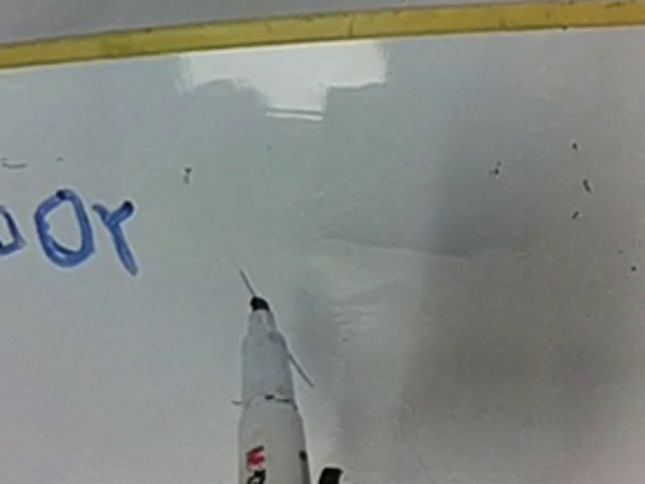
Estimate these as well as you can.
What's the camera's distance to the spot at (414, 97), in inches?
Maybe 6.2 in.
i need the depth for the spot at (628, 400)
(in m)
It's about 0.177 m away.
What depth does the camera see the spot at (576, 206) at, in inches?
6.4 in, roughly.
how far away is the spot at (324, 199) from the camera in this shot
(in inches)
About 6.6 in.
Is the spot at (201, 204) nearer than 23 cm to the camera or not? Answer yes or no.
Yes
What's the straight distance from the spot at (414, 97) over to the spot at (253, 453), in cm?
approx 8.4 cm
